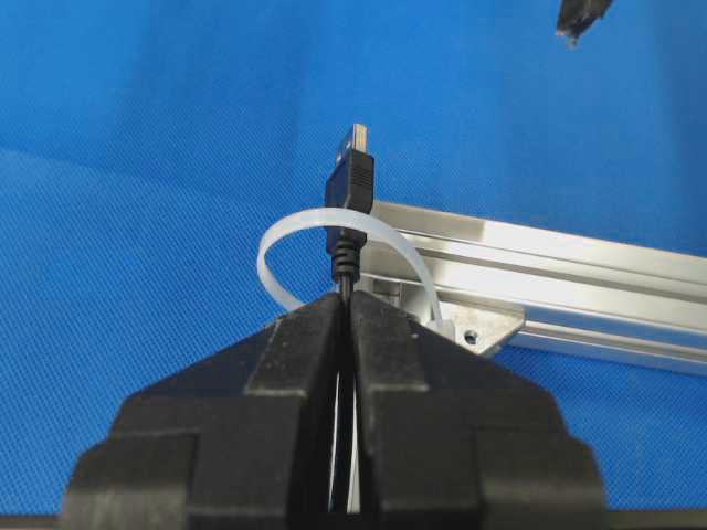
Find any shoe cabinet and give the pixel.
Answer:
I don't see any shoe cabinet in this image.
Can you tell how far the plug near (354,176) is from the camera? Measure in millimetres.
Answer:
~158 mm.
